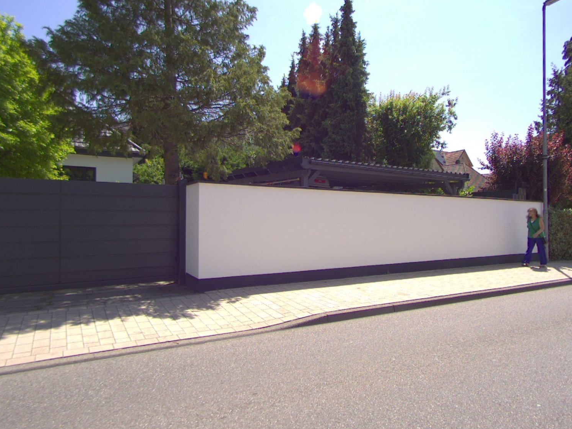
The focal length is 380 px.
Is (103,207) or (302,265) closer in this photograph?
(103,207)

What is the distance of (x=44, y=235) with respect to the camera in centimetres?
608

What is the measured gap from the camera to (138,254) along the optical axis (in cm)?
679

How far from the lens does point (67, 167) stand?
1863 centimetres

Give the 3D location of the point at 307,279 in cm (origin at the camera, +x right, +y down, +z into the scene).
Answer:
(44, 126, 763)

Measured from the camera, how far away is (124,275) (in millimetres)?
6634

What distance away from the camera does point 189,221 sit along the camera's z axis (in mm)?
6829

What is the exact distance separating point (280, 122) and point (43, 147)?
9571 millimetres

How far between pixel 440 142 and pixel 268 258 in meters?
11.8

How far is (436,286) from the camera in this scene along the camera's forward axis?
740cm

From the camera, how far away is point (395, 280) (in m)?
7.81

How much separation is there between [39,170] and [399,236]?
12384mm

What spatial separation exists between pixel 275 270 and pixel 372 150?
12526 mm

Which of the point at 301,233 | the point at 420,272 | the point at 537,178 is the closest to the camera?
the point at 301,233

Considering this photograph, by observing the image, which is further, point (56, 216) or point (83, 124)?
point (83, 124)

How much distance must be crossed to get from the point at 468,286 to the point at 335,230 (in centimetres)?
281

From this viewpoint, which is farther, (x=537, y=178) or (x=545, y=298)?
(x=537, y=178)

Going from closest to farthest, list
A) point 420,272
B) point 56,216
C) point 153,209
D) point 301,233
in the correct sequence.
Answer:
point 56,216, point 153,209, point 301,233, point 420,272

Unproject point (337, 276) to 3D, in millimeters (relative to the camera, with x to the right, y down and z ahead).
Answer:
(1091, 1268, 8019)

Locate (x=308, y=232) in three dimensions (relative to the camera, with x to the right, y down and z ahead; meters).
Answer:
(0.47, 0.36, 7.73)

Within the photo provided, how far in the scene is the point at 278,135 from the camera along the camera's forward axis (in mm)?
8013

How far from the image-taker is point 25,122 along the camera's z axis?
11519 mm

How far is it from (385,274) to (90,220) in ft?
19.9
